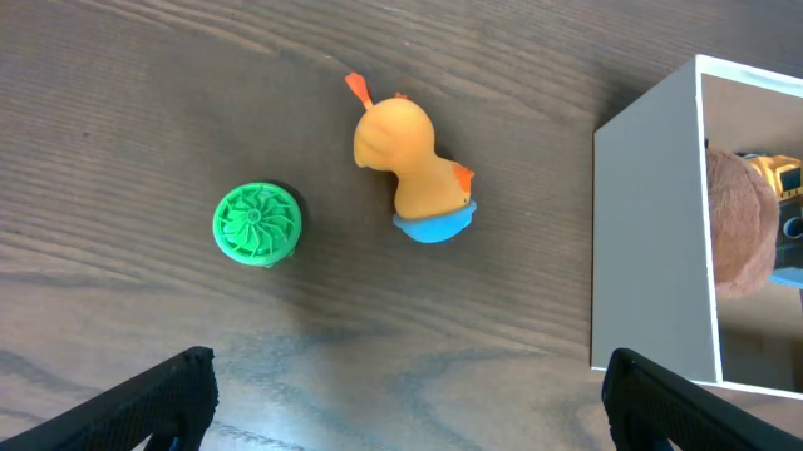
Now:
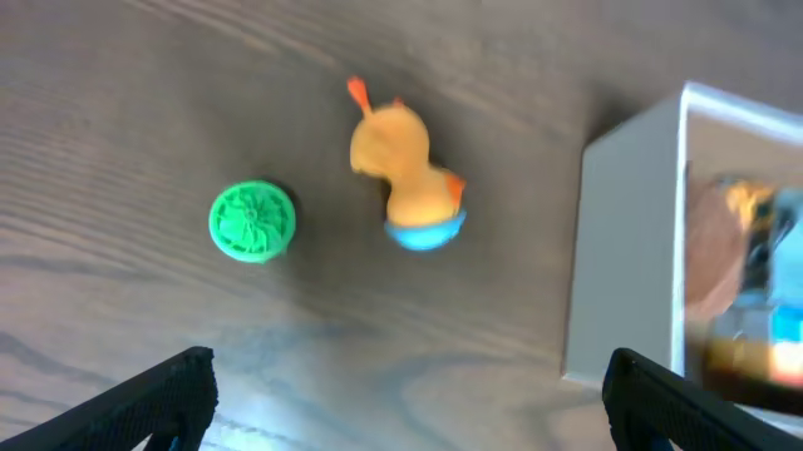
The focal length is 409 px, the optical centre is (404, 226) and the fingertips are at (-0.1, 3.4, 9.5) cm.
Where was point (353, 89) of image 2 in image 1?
[352, 86]
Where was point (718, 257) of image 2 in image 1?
[747, 229]
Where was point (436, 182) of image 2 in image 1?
[443, 171]
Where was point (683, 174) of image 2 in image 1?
[703, 146]
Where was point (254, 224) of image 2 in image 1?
[258, 226]
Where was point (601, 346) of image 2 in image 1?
[627, 338]
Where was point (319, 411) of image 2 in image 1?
[334, 417]
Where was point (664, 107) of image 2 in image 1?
[677, 76]
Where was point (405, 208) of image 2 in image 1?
[413, 200]
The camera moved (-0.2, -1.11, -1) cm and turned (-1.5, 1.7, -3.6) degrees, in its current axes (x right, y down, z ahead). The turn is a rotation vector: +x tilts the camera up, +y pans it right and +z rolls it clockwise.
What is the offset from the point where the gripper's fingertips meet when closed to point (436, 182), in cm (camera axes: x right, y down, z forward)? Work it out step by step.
Match in image 1: (443, 171)
Lens distortion: small
Corrected for the turn = (443, 171) rotated by (1.5, -1.7, 3.6) degrees = (435, 162)
Parallax in y = 162 - 182 = -20 px
Pixels from centre = 162 - 226 = -64 px
Depth = (focal length · move down - pixels from centre · move ahead) / parallax = (409 · (-1.11) - (-64) · (-1)) / (-20) = (-453.99 - 64) / (-20) = -517.99 / (-20) = 25.9 cm
Right of the camera = (x - centre x) · depth / focal length = (436 - 404) · 25.9 / 409 = 2.0 cm
Down from the camera = (y - centre y) · depth / focal length = (182 - 226) · 25.9 / 409 = -2.8 cm
From the fingertips = (right, down, depth) - fingertips = (2.0, -2.8, 25.9) - (-0.1, 3.4, 9.5) = (2.1, -6.2, 16.4) cm
Between the fingers? no
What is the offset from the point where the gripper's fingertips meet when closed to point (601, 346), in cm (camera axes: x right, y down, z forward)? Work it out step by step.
Match in image 1: (627, 338)
Lens distortion: small
Corrected for the turn = (627, 338) rotated by (1.5, -1.7, 3.6) degrees = (603, 338)
Parallax in y = 338 - 346 = -8 px, too small to triangulate
Estimated depth ≈ 26.4 cm
Right of the camera ≈ 12.9 cm
Down from the camera ≈ 7.9 cm
From the fingertips = (right, down, depth) - fingertips = (12.9, 7.9, 26.4) - (-0.1, 3.4, 9.5) = (13.0, 4.5, 16.9) cm
Between the fingers? no
